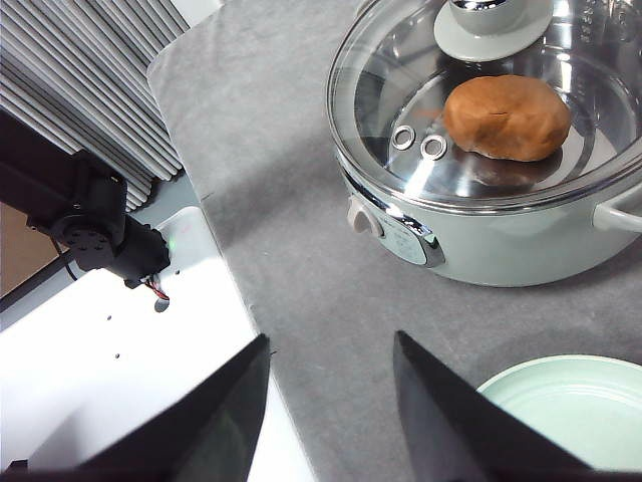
**Report the point-to-point distance between the surface at (505, 26) and the surface at (322, 373). (Unit: m) Answer in JSON.**
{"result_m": 0.309}

**What's the depth to the surface at (254, 214)? (Unit: m) Answer in JSON.**
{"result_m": 0.506}

**Need depth of the surface at (65, 74) from the camera. (Unit: m) Answer in JSON.**
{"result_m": 1.366}

